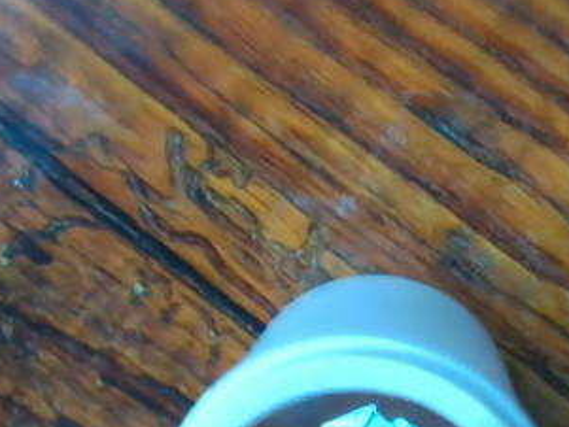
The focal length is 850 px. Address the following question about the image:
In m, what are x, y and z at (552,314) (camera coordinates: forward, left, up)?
(0.388, -0.126, -0.047)

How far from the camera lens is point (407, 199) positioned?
39.3cm

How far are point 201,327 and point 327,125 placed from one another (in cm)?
11.4

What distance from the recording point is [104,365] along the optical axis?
16.76 inches

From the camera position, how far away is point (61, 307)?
1.396 feet

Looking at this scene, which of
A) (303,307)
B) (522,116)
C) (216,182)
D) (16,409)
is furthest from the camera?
(16,409)

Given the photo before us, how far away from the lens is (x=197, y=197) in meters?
0.409

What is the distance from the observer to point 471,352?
11.72 inches

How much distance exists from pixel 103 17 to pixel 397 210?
15.9cm

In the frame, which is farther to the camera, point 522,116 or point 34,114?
point 34,114

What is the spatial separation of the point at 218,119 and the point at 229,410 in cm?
17.5

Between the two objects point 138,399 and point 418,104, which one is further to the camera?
point 138,399

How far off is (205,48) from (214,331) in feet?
0.435

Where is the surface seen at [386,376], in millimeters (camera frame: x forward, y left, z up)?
(257, -31, -50)

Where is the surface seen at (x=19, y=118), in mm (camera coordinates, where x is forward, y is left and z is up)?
(417, 120, 44)

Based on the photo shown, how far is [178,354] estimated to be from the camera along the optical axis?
419mm

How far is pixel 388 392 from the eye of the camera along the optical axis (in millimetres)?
258

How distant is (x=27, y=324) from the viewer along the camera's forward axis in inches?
16.90

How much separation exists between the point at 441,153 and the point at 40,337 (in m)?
0.211

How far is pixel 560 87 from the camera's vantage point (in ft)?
1.235

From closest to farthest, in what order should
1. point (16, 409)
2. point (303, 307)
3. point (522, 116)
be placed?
point (303, 307) → point (522, 116) → point (16, 409)

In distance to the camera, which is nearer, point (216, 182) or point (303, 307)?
point (303, 307)

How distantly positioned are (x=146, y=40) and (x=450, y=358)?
0.717 ft
